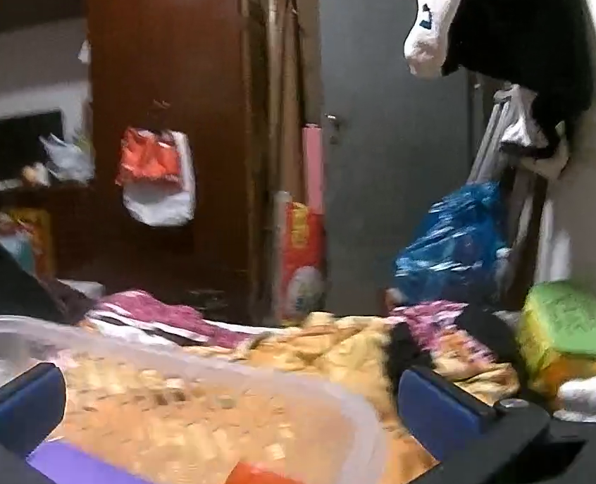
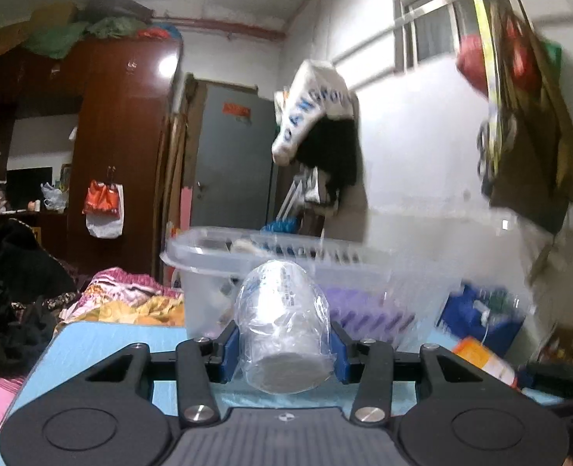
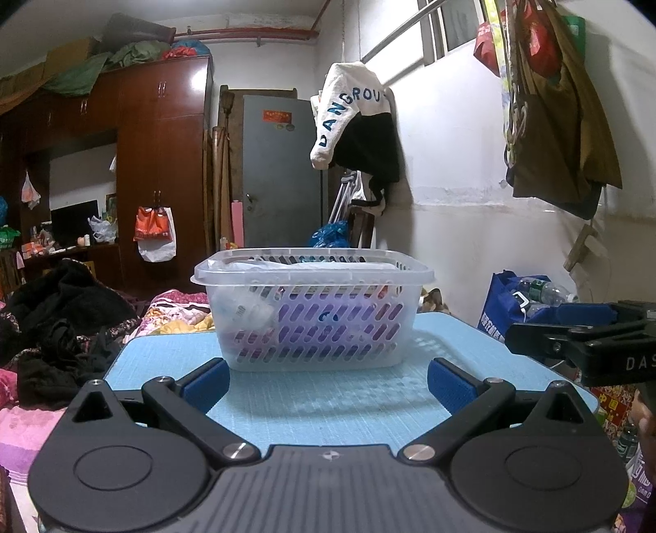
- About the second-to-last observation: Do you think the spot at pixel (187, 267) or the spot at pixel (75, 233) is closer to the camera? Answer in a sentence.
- The spot at pixel (187, 267) is in front.
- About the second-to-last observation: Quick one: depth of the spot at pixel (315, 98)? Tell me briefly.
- 1.29 meters, roughly.
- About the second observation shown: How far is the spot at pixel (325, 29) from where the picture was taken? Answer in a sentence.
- That's 1.87 meters.
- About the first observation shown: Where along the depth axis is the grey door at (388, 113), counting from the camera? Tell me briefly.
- Maybe 2.53 meters.
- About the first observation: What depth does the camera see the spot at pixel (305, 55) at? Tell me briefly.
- Depth: 2.61 meters.
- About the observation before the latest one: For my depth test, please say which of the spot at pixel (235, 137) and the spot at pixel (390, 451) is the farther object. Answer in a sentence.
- The spot at pixel (235, 137) lies farther out.
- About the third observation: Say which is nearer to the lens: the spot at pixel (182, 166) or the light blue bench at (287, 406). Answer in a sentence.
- That would be the light blue bench at (287, 406).
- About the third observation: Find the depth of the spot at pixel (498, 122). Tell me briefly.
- About 0.80 meters.
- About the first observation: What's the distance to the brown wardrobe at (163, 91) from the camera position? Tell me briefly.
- Roughly 2.32 meters from the viewpoint.
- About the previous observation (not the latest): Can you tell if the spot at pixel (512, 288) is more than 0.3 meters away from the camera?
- Yes
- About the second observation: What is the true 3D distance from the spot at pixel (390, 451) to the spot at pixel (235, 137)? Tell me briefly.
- 2.81 meters or so.
